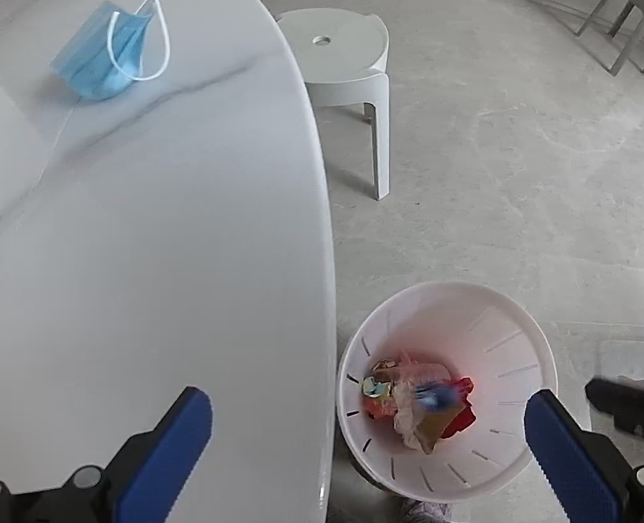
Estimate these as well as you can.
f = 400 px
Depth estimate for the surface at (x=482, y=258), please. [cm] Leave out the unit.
97.4

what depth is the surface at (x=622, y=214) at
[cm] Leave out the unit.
100.6

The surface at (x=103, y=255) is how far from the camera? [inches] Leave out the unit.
8.6

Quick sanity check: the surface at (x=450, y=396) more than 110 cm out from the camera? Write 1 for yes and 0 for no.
0

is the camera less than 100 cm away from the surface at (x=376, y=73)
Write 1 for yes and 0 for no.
1

